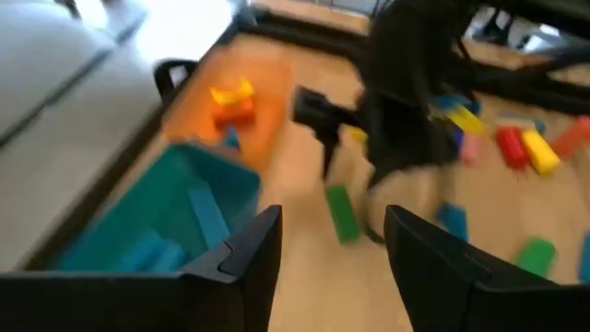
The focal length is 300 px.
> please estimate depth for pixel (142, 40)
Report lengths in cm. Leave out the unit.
196.6
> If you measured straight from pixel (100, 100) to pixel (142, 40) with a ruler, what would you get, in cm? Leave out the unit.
59.3
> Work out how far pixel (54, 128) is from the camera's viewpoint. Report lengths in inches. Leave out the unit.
58.3
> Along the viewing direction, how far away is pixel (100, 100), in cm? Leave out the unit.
162.0
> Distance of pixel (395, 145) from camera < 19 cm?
no
